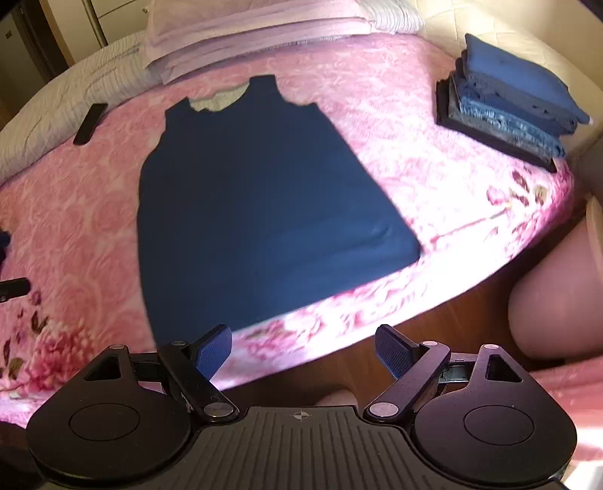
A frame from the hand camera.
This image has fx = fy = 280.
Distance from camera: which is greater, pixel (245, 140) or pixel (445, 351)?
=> pixel (245, 140)
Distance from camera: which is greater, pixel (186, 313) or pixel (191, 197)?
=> pixel (191, 197)
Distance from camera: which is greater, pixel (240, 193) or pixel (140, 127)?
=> pixel (140, 127)
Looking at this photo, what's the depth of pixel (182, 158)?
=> 22.1 inches
